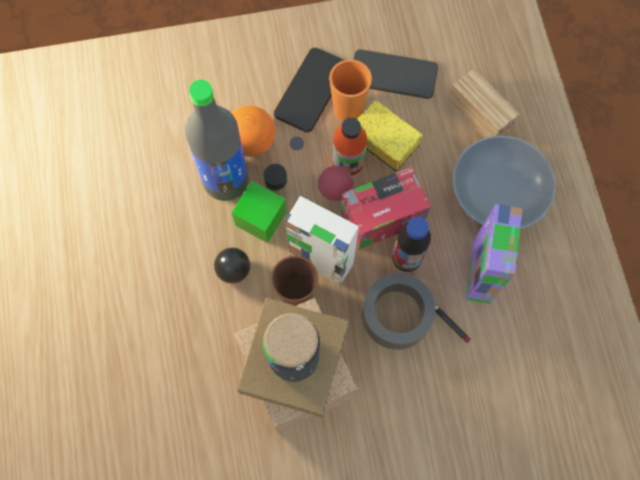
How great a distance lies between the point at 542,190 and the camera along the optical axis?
1.290 meters

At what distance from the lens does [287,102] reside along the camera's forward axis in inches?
53.25

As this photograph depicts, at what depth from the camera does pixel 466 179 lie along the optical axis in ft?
4.285

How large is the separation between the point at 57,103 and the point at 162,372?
500 mm

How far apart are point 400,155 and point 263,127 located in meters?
0.224

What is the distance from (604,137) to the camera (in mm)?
2214

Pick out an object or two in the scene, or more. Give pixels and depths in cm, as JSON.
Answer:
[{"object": "cap", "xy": [275, 177], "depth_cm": 129.3}, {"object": "phone", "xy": [308, 91], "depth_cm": 135.9}]

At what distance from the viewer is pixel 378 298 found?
1.249m

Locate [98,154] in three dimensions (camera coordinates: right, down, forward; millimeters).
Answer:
(-368, -142, 1330)

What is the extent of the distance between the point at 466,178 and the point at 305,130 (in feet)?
0.910

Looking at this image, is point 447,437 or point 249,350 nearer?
point 249,350

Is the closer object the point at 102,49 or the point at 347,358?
the point at 347,358

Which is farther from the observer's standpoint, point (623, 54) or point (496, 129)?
point (623, 54)

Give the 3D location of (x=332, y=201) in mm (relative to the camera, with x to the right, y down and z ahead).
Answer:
(20, -63, 1306)

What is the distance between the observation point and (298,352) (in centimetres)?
97.1

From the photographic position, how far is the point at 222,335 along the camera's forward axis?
123.6 centimetres

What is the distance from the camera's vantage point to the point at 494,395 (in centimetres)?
120.9

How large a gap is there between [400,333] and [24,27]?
5.472ft
